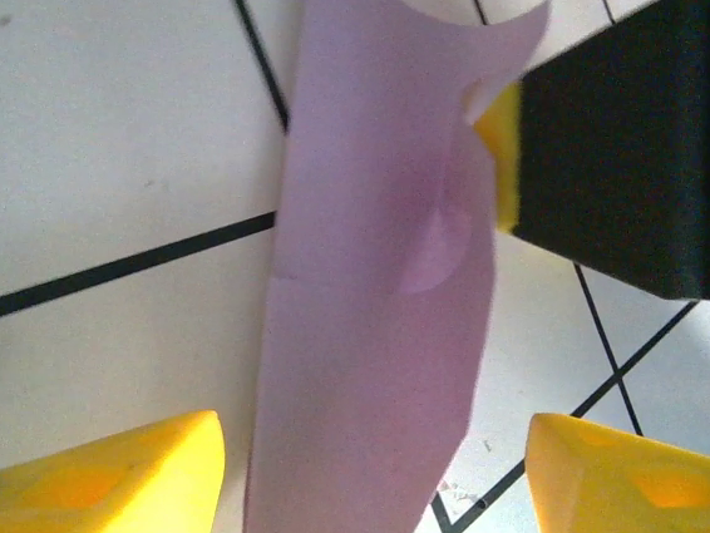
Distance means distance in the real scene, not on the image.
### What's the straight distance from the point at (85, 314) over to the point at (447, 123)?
approximately 12.3 centimeters

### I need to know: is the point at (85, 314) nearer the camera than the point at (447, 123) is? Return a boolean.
true

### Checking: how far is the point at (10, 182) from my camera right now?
approximately 10.1 centimeters

